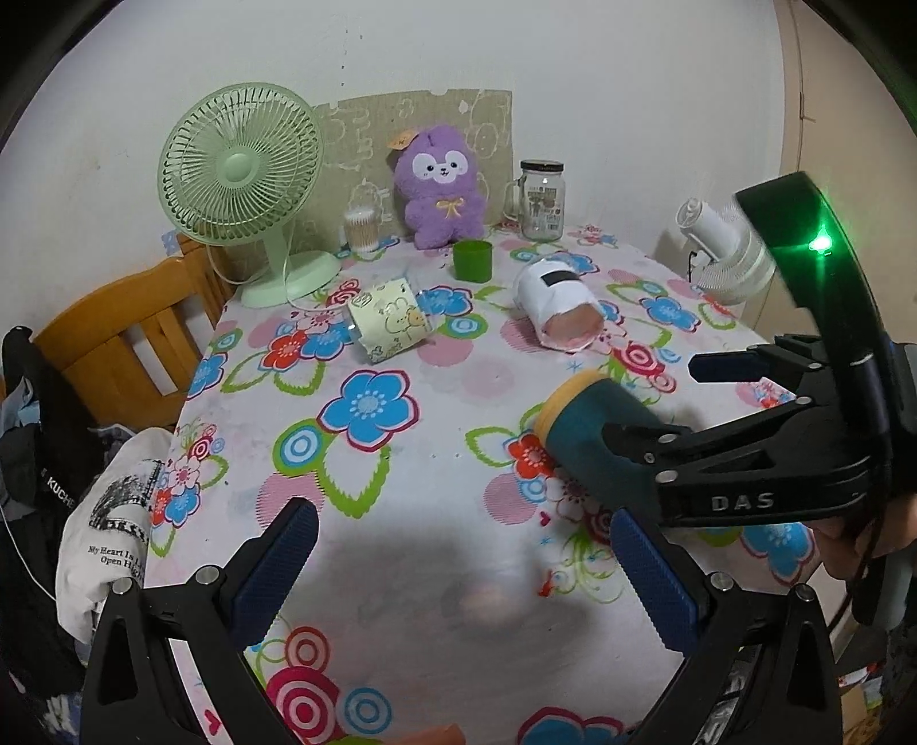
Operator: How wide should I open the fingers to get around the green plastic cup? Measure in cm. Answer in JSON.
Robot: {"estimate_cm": 4.9}
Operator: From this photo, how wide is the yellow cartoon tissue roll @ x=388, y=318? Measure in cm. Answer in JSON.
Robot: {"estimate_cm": 6.2}
